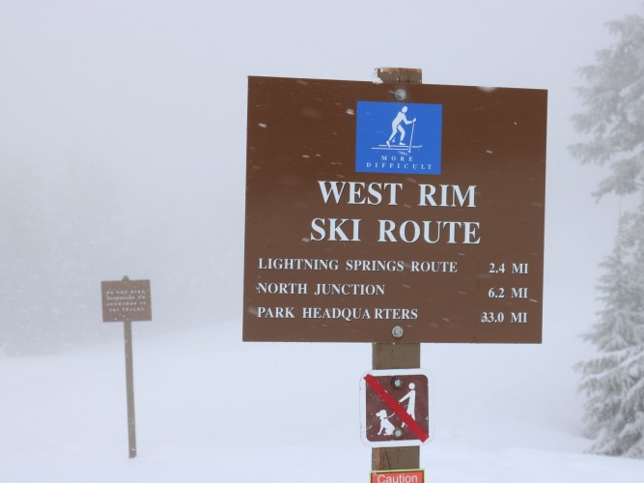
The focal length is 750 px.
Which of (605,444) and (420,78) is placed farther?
(605,444)

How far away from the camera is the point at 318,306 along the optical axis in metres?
4.24

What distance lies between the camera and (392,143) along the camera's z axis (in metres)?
4.27

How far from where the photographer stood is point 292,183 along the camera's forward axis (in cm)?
426

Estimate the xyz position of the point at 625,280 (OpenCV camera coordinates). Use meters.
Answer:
(6.94, 0.89, 17.14)

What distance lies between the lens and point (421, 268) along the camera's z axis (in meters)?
4.27

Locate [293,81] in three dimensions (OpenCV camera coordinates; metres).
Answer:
(-0.16, -0.90, 4.26)

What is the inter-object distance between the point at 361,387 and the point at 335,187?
44.5 inches

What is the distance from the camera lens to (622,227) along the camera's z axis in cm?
1767

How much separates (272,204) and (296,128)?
0.45 m

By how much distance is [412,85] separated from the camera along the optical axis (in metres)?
4.29

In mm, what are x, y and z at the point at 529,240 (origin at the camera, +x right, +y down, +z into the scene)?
(1193, -8, 4313)

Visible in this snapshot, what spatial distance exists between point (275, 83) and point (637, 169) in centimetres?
1647

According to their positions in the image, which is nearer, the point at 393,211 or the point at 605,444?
the point at 393,211

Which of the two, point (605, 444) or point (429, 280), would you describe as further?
point (605, 444)

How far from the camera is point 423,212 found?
4273 millimetres

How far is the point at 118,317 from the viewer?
1311 cm

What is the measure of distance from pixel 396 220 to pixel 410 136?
49 cm

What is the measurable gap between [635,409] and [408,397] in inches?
505

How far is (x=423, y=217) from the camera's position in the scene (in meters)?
4.28

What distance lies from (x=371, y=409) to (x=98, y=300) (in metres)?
49.6
